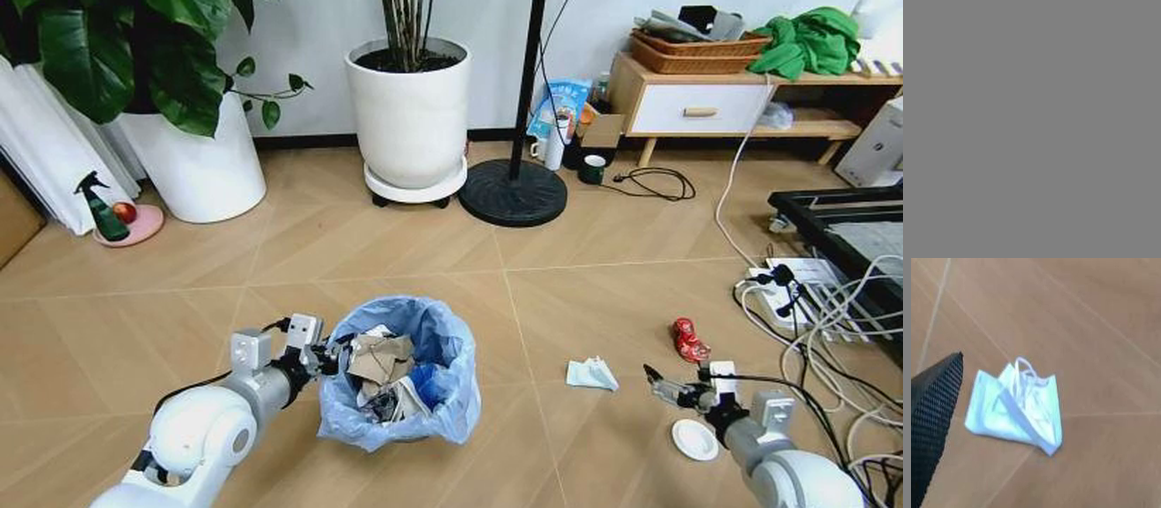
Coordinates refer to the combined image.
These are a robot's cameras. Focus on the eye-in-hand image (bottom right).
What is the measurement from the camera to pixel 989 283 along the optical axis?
1.651 ft

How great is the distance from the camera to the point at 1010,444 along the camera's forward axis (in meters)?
0.371

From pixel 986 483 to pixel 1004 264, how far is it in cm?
30.7

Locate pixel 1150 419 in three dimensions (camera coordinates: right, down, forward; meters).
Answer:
(0.152, 0.036, 0.370)

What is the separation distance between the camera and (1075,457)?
1.169 ft

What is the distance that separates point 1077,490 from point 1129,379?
0.465 feet

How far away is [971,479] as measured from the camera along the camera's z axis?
1.165 ft

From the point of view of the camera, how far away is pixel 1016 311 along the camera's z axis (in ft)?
1.541

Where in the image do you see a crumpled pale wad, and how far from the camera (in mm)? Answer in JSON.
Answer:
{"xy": [1016, 404], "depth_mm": 348}

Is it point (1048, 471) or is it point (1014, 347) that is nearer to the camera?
point (1048, 471)

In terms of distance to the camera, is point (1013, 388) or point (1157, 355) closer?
point (1013, 388)

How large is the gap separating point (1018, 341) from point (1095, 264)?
0.188 m

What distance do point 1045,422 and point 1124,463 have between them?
0.103 m

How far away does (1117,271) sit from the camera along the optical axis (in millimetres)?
495

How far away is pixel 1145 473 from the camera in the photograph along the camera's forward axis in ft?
1.118

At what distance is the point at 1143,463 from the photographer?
34.6 cm

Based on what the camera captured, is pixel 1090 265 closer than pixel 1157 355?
No

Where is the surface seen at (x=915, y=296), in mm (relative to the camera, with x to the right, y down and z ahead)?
(-208, -113, 502)
